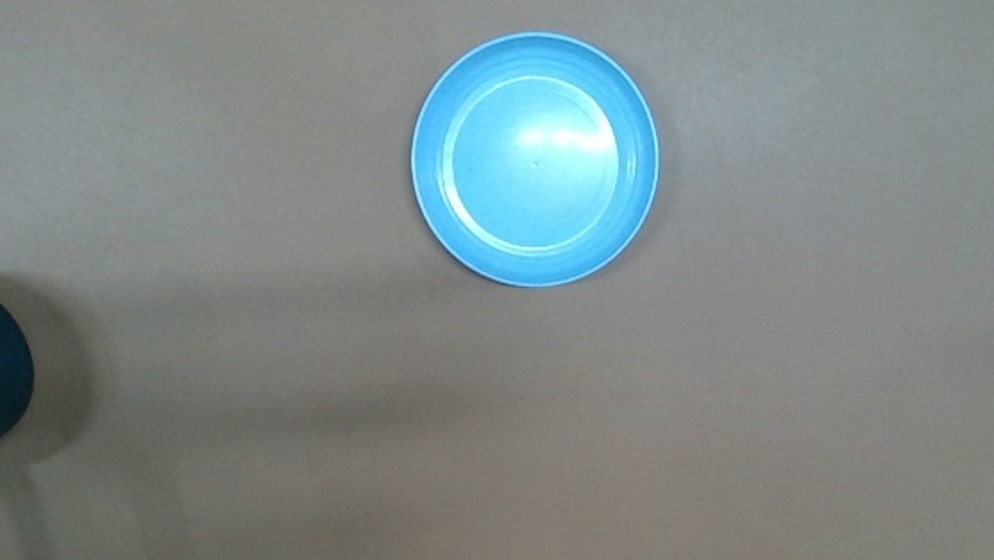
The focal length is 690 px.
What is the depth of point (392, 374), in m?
0.61
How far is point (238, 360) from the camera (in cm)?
60.6
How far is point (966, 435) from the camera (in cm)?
62.8
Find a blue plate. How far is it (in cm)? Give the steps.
Position in the image: (533, 138)
Edges: (534, 33), (534, 285)
Apparent size = 285 - 33 = 252 px
Physical size ≈ 19.9 cm
Depth = focal length · physical size / apparent size = 690 · 19.9 / 252 = 54.5 cm
